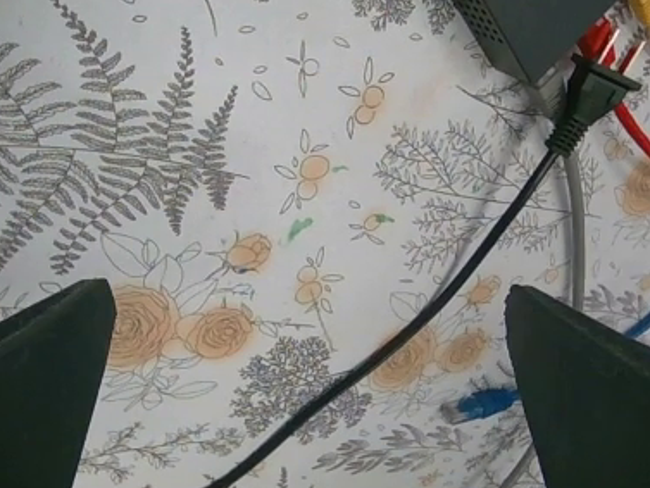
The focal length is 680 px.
<question>closer one? the surface at (235, 43) / the surface at (647, 262)</question>
<answer>The surface at (235, 43).</answer>
<question>Which is the more faraway one, the surface at (107, 140) or the surface at (323, 288)?</question>
<answer>The surface at (323, 288).</answer>
<question>What's the as-the-crow-flies distance from the surface at (647, 262) to the surface at (323, 288)?</question>
<answer>About 0.224 meters.</answer>
